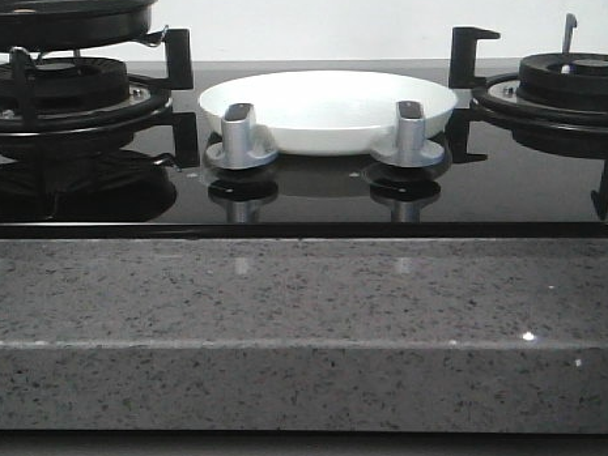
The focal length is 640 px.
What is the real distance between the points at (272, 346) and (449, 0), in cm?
63.9
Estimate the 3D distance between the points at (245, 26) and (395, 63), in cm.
18.7
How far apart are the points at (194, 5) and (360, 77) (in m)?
0.32
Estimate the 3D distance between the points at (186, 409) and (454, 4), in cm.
65.5
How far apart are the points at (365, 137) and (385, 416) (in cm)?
19.1
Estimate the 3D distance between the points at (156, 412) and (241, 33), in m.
0.62
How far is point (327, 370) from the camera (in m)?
0.23
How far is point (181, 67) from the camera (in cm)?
53.1
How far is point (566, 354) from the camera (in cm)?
23.2
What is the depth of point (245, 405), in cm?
24.2
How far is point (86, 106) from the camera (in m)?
0.49
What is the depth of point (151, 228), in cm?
31.3
